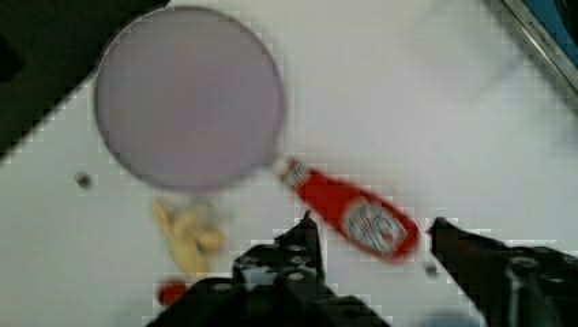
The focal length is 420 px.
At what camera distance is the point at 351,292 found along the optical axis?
56.6 centimetres

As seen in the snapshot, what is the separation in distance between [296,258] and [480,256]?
2.43 inches

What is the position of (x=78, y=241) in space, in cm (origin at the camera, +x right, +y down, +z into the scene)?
(-28.7, 11.0, 55.8)

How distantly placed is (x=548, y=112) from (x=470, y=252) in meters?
0.53

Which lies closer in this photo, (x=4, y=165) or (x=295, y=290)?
(x=295, y=290)

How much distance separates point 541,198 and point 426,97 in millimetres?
208

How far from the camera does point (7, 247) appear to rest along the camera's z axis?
553mm

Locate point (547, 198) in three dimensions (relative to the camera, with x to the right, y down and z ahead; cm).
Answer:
(34.2, 5.3, 57.3)

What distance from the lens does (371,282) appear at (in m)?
0.57

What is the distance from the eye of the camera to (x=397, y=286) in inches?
22.37

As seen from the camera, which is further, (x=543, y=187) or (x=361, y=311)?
(x=543, y=187)

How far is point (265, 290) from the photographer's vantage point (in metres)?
0.11

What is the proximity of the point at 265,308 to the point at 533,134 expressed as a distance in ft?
1.91

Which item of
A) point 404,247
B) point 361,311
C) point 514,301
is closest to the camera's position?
point 361,311

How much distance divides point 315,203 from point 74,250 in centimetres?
32.4

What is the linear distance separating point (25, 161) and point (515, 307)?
0.61 meters

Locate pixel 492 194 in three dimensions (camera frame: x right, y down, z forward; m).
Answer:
(0.268, 0.048, 0.573)

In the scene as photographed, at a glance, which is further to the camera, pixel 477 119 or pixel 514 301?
pixel 477 119

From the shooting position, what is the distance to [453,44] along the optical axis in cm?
58.4

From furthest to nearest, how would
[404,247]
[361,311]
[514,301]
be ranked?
[404,247], [514,301], [361,311]

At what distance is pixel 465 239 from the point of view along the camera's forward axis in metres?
0.15

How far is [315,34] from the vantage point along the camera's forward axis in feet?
1.90

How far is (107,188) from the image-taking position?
1.845 feet
